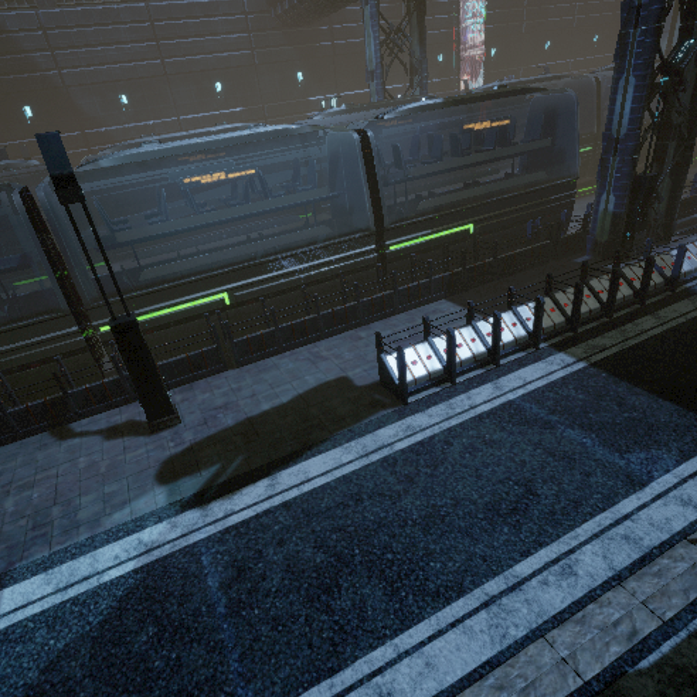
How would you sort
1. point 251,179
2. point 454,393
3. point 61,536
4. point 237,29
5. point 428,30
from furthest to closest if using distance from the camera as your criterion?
point 428,30, point 237,29, point 251,179, point 454,393, point 61,536

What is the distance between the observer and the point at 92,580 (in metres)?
6.38

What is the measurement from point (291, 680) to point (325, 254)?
34.5 ft

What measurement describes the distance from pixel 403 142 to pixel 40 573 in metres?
20.0

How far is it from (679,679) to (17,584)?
8550 millimetres

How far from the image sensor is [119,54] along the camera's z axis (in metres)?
28.7

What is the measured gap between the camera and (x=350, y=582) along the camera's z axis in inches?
231

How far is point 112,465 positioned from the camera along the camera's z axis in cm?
869

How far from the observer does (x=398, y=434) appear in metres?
8.48

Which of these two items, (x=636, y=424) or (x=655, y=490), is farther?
(x=636, y=424)

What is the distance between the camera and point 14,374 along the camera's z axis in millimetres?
10666

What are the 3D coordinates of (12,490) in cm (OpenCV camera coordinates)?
(-640, 272, 837)

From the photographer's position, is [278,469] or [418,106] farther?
[418,106]

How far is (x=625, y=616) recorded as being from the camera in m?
5.07

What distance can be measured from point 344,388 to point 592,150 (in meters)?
23.9

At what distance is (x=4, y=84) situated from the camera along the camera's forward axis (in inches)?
1054

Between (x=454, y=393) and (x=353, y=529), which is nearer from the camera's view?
(x=353, y=529)

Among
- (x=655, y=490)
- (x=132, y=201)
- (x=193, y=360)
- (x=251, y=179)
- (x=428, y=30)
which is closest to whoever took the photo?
(x=655, y=490)

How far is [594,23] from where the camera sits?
43.7 meters

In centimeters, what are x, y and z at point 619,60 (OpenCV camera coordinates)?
(734, -776, 1292)

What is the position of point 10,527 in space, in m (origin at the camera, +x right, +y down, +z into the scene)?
(-5.80, 3.09, 7.52)

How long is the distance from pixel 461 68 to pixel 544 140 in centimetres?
2910

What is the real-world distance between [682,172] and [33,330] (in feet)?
62.1
